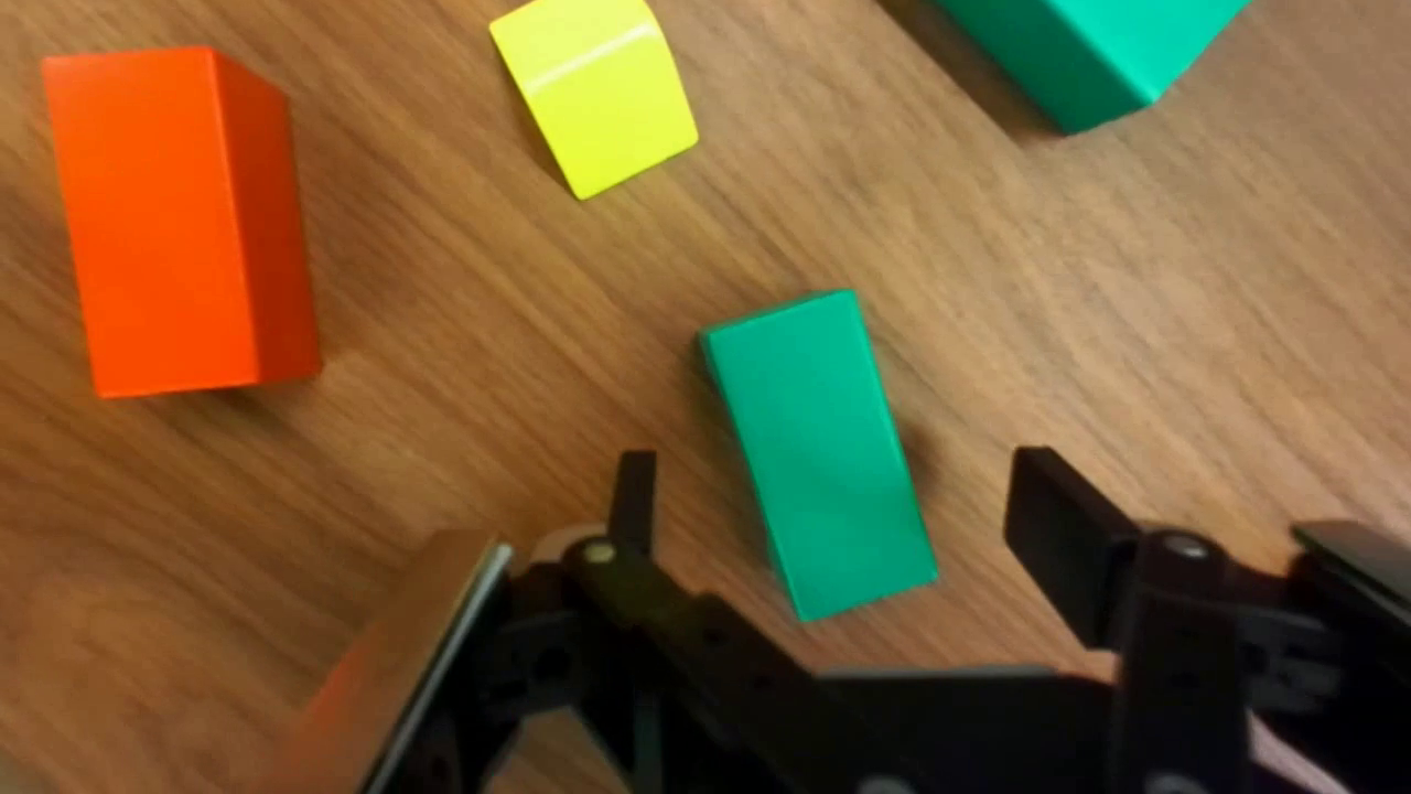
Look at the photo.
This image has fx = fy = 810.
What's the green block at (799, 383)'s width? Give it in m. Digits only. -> 0.031
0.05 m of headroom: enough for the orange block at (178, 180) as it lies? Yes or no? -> Yes
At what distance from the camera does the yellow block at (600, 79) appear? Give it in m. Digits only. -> 0.168
